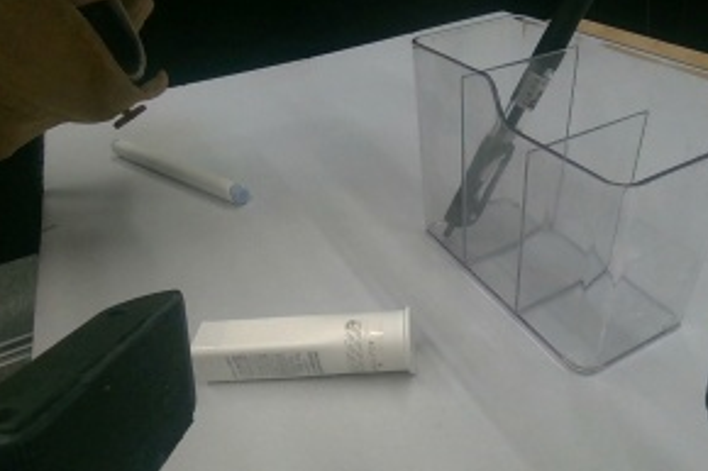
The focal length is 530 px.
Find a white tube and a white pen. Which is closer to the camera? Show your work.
White tube: pixel (291, 347), depth ≈ 20.6 cm
White pen: pixel (167, 167), depth ≈ 36.0 cm
Compare the depths: 20.6 < 36.0
Closer: white tube
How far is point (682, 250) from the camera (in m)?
0.189
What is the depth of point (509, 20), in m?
0.248
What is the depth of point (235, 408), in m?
0.209
